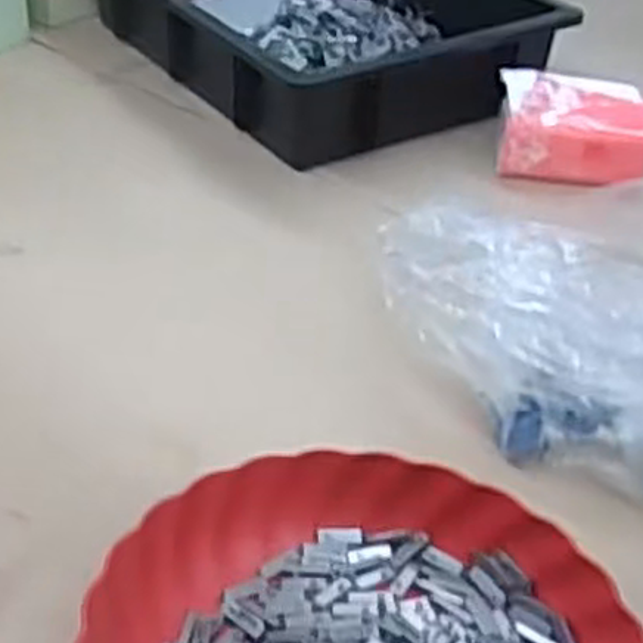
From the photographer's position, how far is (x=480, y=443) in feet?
2.09

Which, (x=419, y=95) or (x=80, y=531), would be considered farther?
(x=419, y=95)

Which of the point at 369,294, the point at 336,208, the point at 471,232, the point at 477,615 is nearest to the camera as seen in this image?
the point at 477,615

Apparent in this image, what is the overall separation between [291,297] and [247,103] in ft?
0.82

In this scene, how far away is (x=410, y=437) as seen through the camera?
0.64m

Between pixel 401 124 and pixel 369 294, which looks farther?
pixel 401 124

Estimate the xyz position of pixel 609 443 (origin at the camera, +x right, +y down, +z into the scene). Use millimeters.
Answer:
(164, 70, 624)

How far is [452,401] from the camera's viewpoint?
0.66m

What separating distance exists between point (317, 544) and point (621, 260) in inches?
14.12

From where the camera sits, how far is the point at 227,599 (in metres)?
0.53

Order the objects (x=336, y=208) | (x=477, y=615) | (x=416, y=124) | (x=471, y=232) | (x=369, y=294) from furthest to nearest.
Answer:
(x=416, y=124) > (x=336, y=208) > (x=369, y=294) > (x=471, y=232) > (x=477, y=615)

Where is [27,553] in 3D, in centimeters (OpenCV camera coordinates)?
(-15.8, 12.5, 55.0)

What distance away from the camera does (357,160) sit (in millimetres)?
943

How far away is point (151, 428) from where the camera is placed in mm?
641

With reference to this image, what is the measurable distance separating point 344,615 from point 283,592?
0.03m

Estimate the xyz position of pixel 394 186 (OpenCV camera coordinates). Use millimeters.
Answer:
(60, -112, 890)

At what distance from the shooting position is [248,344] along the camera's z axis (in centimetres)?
71.0

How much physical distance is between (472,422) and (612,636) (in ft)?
0.61

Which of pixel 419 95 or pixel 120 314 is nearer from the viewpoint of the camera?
pixel 120 314

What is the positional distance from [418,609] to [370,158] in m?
0.51

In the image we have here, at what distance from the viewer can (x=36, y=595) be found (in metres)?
0.53

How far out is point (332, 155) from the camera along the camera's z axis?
90.9 centimetres

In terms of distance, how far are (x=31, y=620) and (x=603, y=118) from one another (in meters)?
0.63
